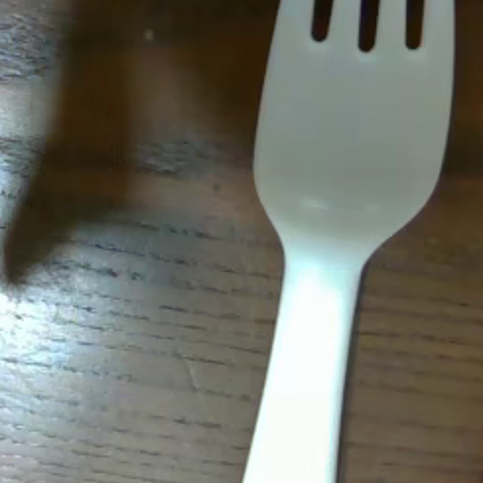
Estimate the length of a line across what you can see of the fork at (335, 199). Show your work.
True size ≈ 2.3 cm
Opposite edges: (257, 189), (419, 210)
Size in the image = √((419 − 257)² + (210 − 189)²) = 163 px
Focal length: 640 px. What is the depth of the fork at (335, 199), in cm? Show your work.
Distance = focal length × true size / size in the image = 640 × 2.3 / 163 = 9.0 cm
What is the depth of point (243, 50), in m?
0.095
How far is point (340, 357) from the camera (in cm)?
11.1
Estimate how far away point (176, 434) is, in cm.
12.4
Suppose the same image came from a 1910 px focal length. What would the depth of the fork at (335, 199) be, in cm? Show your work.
Distance = focal length × true size / size in the image = 1910 × 2.3 / 163 = 27.0 cm
